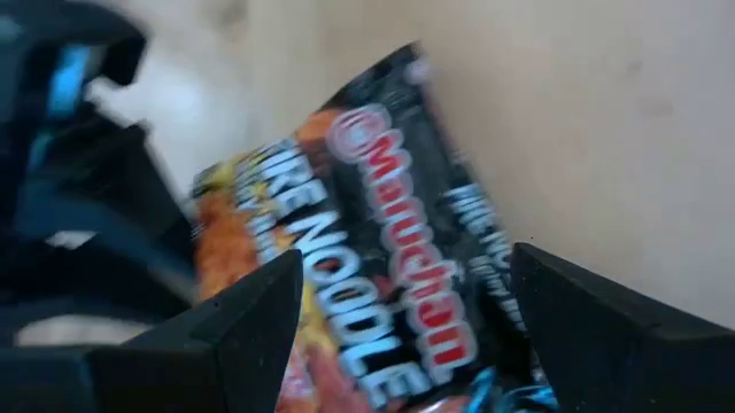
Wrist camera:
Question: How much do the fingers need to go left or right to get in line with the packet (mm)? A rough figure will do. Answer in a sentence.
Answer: For the fingers to line up with the packet, the hand should shift 16 mm left.

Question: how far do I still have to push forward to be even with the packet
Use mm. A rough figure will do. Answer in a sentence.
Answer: The approach-axis offset between the TCP and the packet is 30 mm.

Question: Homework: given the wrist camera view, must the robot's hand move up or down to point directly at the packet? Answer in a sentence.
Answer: The gripper, to aim squarely at the packet, must move in the image up.

